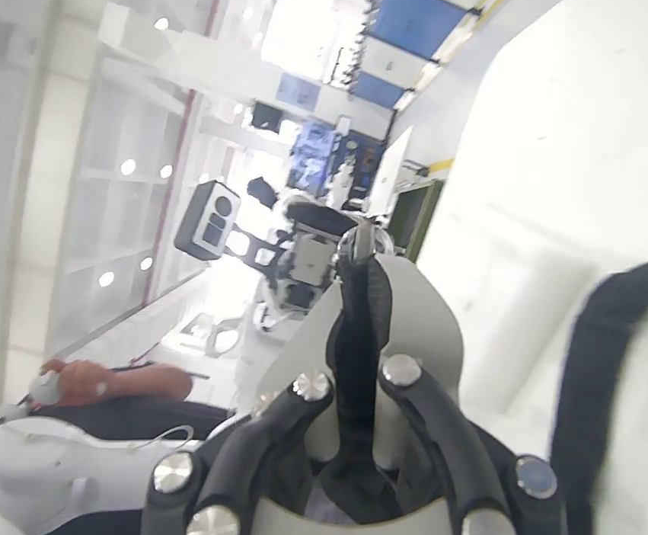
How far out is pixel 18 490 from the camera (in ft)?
1.400

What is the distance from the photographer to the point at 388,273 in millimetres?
113

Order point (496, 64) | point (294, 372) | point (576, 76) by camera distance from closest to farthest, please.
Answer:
point (294, 372) < point (576, 76) < point (496, 64)

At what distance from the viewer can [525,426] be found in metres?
0.272

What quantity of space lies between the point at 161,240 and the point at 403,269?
6.573 meters

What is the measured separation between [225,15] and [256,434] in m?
6.797

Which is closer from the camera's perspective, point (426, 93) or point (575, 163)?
point (575, 163)

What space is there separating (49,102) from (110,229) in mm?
1727

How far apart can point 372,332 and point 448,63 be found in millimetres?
5151

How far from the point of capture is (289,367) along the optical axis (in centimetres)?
9.6

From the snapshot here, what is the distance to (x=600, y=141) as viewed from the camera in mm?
296

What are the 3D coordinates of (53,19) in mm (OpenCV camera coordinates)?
(-2605, -2387, 3639)

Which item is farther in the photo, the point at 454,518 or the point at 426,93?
the point at 426,93

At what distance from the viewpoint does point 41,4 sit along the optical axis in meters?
3.635

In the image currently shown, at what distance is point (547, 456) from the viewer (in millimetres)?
241

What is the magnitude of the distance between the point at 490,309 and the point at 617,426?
172mm

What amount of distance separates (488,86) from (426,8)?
4.160 m

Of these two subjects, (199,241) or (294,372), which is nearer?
(294,372)

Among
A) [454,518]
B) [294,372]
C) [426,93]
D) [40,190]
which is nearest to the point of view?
[454,518]

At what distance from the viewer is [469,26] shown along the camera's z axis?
12.713ft

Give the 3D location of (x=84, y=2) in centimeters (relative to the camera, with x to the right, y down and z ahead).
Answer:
(-233.7, -257.6, 368.5)

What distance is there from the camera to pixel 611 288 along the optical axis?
0.225m

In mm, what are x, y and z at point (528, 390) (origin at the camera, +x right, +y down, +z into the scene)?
(170, 102, 282)
